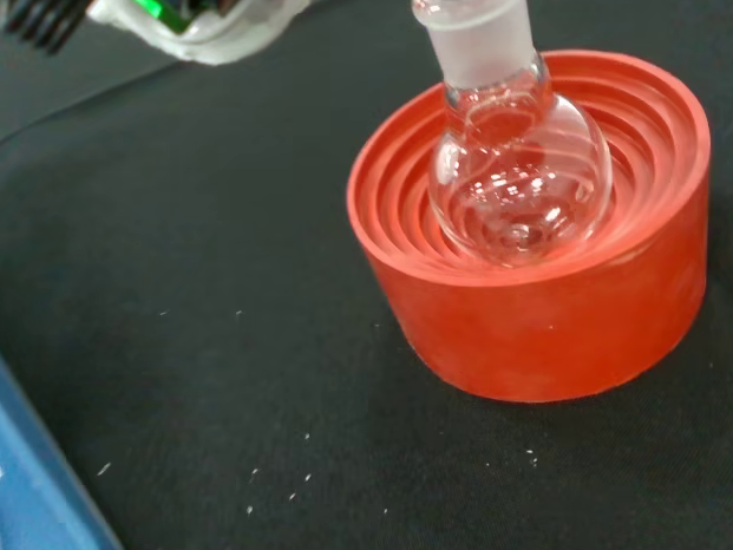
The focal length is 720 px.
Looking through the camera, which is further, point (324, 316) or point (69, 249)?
point (69, 249)

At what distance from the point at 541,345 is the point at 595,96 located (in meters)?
0.08

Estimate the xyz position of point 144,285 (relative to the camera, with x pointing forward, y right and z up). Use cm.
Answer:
(28.4, -8.7, -0.4)

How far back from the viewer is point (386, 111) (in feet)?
1.03

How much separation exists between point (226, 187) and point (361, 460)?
0.15 meters

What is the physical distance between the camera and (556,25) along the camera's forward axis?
317 mm

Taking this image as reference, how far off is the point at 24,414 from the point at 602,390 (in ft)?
0.53

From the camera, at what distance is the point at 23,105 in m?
0.43

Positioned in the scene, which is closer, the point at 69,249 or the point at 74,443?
the point at 74,443

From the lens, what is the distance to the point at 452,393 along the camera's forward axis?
0.677 feet

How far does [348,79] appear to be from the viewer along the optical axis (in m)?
0.34

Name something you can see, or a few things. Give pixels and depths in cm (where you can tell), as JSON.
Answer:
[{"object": "small clear round-bottom flask", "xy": [516, 171]}, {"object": "red ribbed stand", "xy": [545, 314], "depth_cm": 16.9}]

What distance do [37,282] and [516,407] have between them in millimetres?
212

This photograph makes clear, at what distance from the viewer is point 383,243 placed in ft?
0.63

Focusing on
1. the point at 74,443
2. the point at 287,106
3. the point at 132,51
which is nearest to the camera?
the point at 74,443

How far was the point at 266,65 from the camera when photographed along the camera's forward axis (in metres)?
0.38

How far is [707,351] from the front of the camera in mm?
191

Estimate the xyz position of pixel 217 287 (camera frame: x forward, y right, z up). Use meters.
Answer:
(0.269, -0.055, -0.005)
